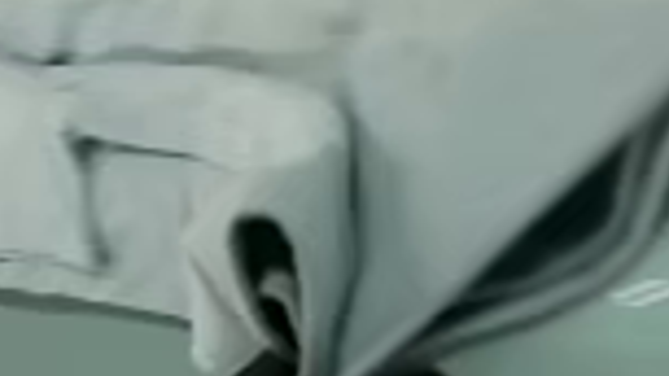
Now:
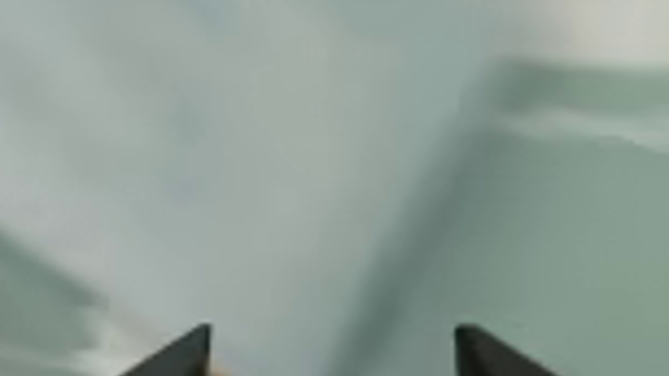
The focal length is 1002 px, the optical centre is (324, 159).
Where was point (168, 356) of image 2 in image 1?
on the gripper
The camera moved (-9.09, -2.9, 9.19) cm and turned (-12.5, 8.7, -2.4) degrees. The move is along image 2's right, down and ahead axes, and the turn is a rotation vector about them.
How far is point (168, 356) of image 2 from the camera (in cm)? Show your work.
Same point in image 1: it moves with the camera, so can't triangulate
Depth by eye ≈ 17.4 cm
